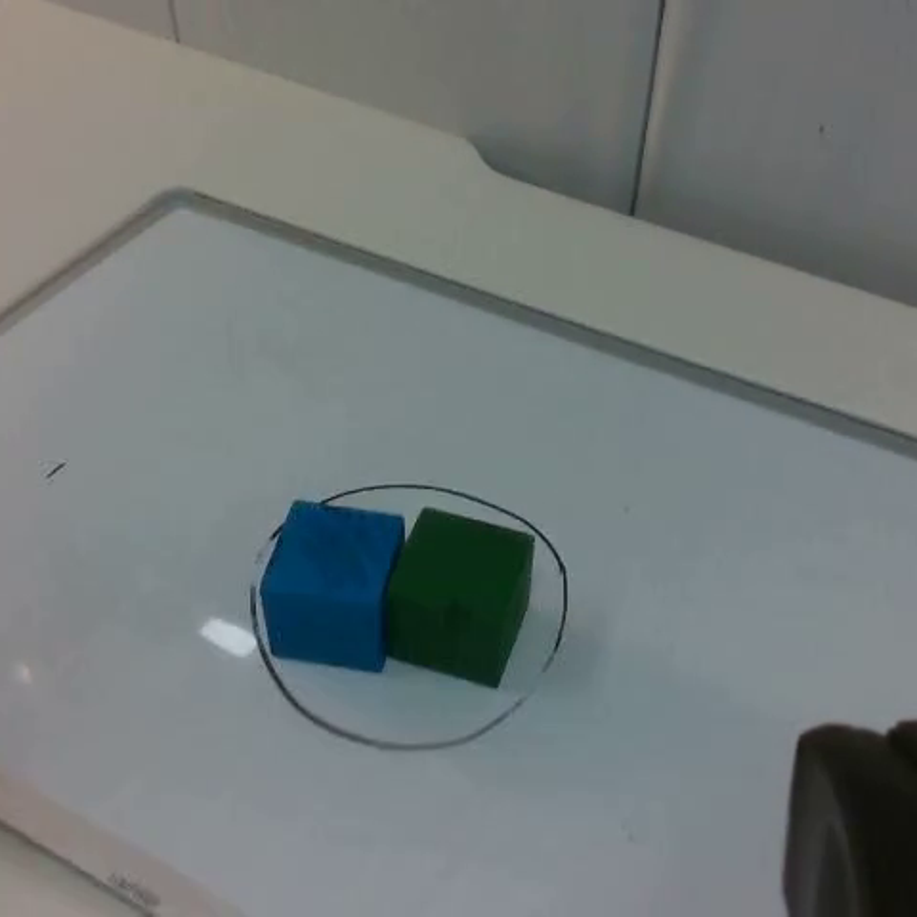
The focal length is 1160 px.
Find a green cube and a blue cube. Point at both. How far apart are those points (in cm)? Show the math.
Green cube: at (463, 574), depth ≈ 45.7 cm
Blue cube: at (335, 553), depth ≈ 46.5 cm
Offset in the image plane ≈ 5.2 cm
Depth offset = 46.5 − 45.7 = 0.8 cm
Straight-line distance = √(offset in the image plane² + depth offset²) = √(5.2² + 0.8²) = 5.3 cm
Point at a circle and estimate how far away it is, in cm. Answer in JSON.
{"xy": [407, 707], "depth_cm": 47.5}
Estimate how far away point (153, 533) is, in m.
0.544
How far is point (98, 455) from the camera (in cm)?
58.1
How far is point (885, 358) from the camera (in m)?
0.635
